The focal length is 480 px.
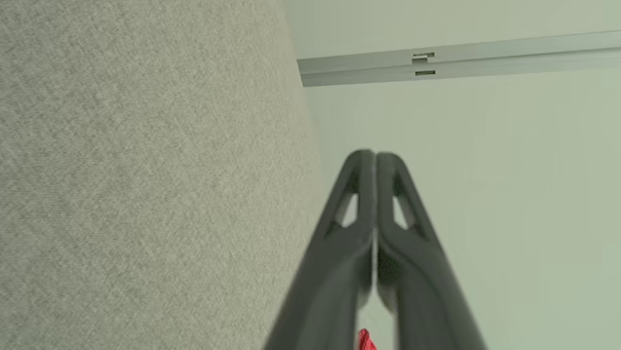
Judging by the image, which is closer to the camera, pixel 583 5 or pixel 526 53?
pixel 583 5

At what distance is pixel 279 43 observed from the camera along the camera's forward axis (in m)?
0.40

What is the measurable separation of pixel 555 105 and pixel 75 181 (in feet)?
2.62

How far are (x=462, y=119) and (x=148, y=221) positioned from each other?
2.339 feet

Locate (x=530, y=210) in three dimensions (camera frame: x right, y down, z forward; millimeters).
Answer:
(454, 73, 949)

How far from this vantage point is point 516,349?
1.27m

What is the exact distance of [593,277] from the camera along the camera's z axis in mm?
1045

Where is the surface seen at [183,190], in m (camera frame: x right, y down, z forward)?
(-0.063, 0.007, 0.247)

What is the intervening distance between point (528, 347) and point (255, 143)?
1.22m

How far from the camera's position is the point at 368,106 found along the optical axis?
2.790 feet

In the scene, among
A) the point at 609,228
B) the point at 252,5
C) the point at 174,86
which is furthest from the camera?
the point at 609,228

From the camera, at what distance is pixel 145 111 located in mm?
219

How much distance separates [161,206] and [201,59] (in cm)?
8.5

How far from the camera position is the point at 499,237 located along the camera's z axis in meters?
1.01

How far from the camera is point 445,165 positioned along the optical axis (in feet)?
2.98

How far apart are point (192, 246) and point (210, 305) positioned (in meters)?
0.04

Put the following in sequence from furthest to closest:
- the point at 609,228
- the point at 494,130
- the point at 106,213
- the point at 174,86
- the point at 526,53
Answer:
the point at 609,228
the point at 494,130
the point at 526,53
the point at 174,86
the point at 106,213

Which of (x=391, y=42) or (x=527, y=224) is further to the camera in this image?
(x=527, y=224)

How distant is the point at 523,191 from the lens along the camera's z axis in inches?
36.28

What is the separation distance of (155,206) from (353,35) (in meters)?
0.59

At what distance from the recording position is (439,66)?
76.9 cm

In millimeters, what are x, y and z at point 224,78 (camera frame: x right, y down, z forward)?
(-51, -59, 291)

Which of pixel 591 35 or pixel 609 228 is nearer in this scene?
pixel 591 35
